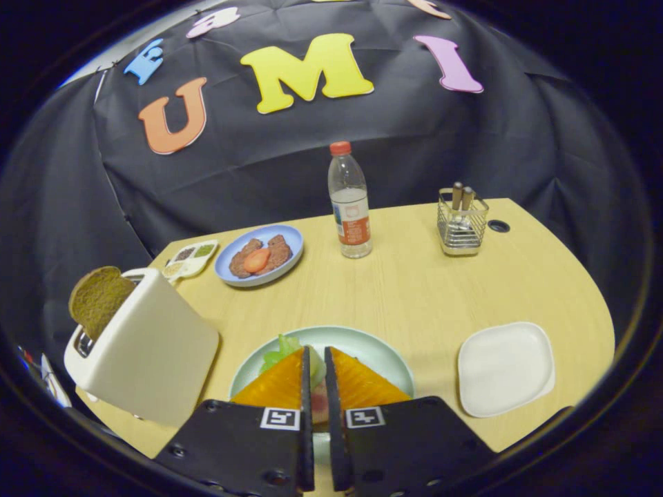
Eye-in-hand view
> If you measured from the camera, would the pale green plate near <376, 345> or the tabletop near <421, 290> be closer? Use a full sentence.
For the pale green plate near <376, 345> versus the tabletop near <421, 290>, closer to the camera is the pale green plate.
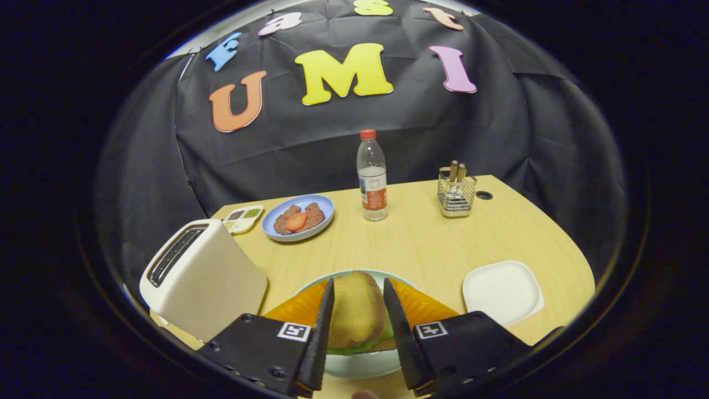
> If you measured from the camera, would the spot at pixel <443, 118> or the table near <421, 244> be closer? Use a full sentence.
For the spot at pixel <443, 118> versus the table near <421, 244>, closer to the camera is the table near <421, 244>.
